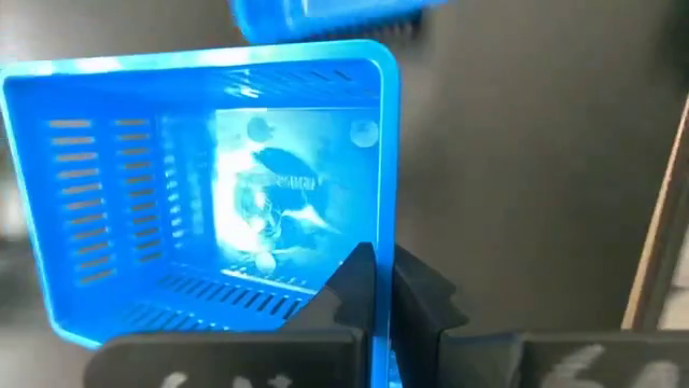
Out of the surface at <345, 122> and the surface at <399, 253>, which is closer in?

surface at <399, 253>

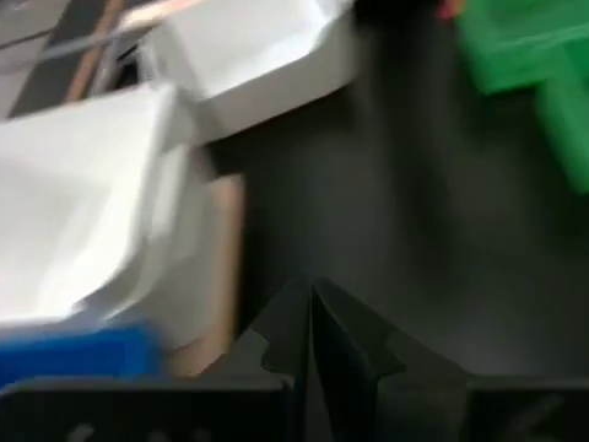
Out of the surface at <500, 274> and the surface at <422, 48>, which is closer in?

surface at <500, 274>

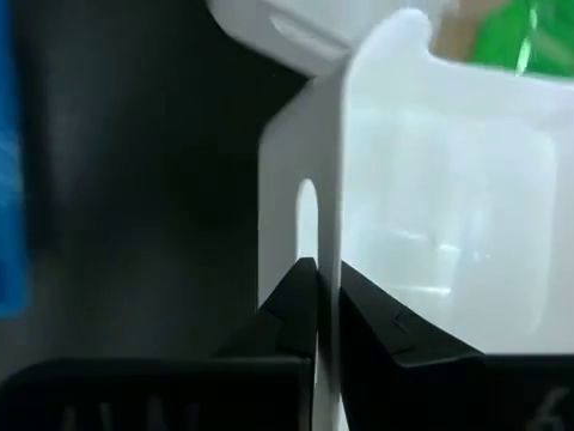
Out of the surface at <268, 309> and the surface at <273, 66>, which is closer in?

surface at <268, 309>

